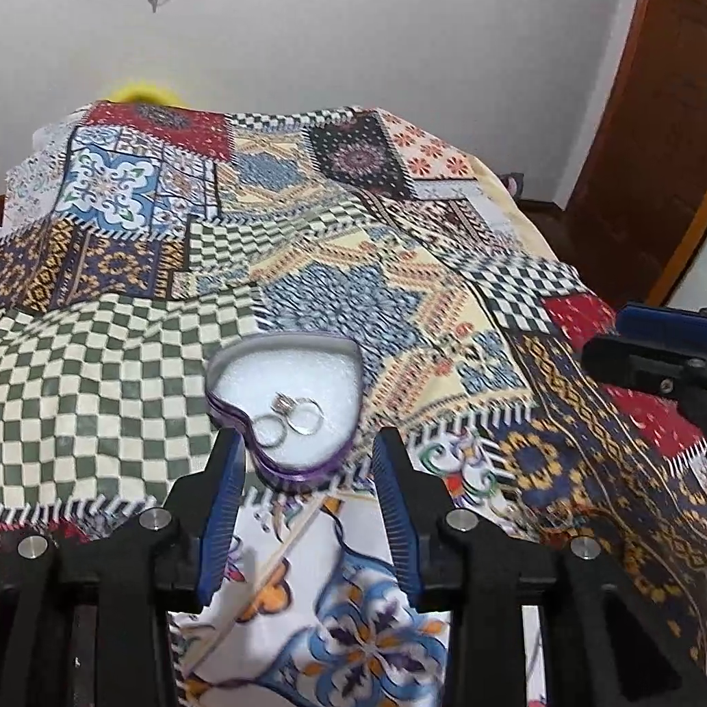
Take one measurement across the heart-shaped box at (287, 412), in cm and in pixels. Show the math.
Real size ≈ 8.9 cm
Edges: (209, 412), (361, 412)
Size in the image = 361 - 209 = 152 px
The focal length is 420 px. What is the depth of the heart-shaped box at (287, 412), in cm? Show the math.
Depth = focal length × real size / size in the image = 420 × 8.9 / 152 = 24.6 cm
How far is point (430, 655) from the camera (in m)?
0.135
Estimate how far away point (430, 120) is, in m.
1.456
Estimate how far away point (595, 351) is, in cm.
12.9
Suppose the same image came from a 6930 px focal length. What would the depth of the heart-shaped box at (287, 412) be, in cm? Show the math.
Depth = focal length × real size / size in the image = 6930 × 8.9 / 152 = 405.8 cm
